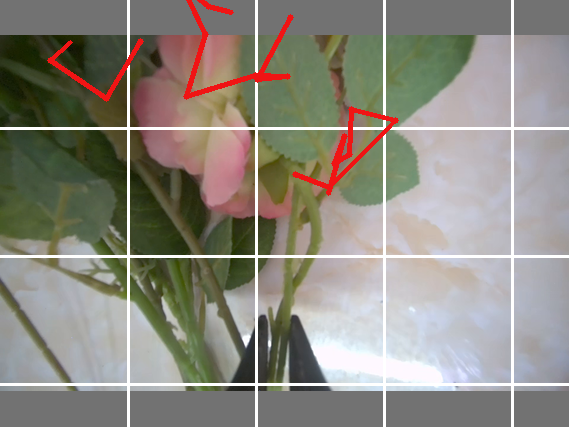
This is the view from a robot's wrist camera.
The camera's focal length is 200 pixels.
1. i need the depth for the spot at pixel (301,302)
0.111 m.
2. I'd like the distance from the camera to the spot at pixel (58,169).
0.062 m.
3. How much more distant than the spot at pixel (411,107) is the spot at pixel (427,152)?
0.030 m.
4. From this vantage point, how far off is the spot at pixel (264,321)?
0.088 m.
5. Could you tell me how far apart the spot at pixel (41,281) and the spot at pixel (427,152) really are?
0.244 m.
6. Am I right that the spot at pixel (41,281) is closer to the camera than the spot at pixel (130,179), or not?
No.
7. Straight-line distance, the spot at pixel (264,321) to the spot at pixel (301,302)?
0.030 m.
